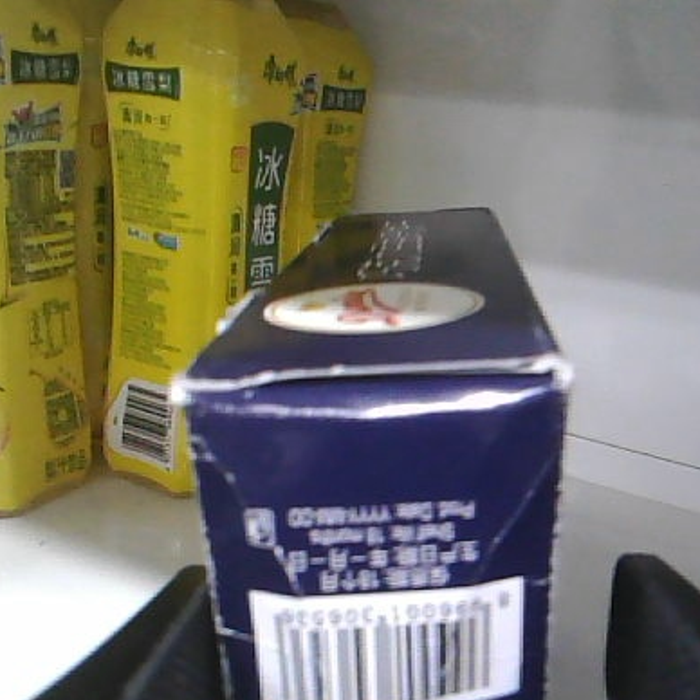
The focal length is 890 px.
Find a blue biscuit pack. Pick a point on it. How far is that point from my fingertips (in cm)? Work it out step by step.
Where the fingertips would meet: pixel (417, 629), depth: about 12.0 cm
Blue biscuit pack: pixel (374, 405), depth: about 9.5 cm
Ahead = object depth - fingertip depth = 9.5 - 12.0 = -2.5 cm
Right of the fingertips: about -0.5 cm
Down from the fingertips: about -3.0 cm
Straight-line distance = sqrt(ahead^2 + right^2 + down^2) = sqrt((-2.5)^2 + (-0.5)^2 + (-3.0)^2) = 3.9 cm
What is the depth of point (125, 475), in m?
0.34
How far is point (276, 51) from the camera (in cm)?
30.9
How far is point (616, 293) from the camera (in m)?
0.38
